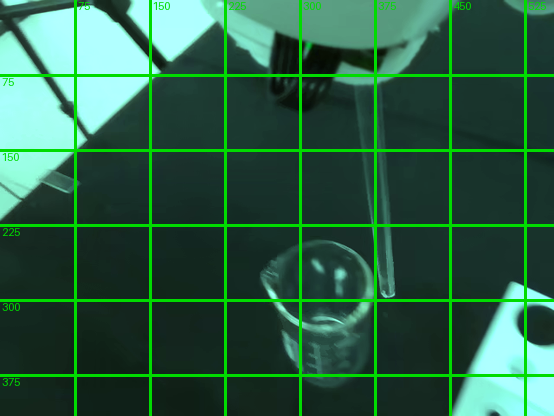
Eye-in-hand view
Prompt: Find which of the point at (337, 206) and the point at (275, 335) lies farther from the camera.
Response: the point at (337, 206)

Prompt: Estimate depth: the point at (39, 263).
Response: 51.3 cm

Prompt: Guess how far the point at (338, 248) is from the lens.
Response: 36.8 cm

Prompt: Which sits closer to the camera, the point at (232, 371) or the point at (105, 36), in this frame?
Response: the point at (232, 371)

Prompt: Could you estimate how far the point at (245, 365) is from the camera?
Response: 42.3 cm

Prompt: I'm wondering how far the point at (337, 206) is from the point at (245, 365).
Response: 18.1 cm

